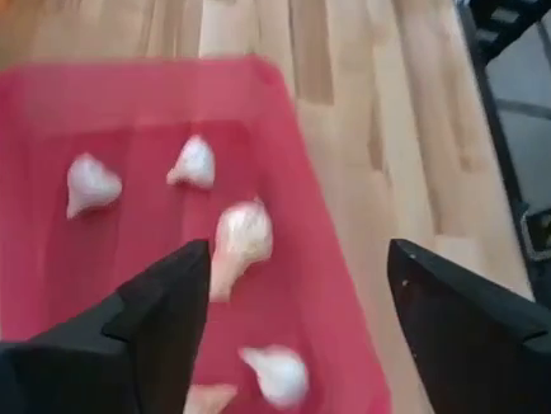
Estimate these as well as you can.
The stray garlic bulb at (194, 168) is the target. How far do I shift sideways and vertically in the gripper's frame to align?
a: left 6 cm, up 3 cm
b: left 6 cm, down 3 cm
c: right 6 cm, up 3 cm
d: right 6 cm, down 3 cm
b
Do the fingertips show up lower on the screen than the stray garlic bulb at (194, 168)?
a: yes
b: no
a
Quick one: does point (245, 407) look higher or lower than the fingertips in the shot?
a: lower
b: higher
a
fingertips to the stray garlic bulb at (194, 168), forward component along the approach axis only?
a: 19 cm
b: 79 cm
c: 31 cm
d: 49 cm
a
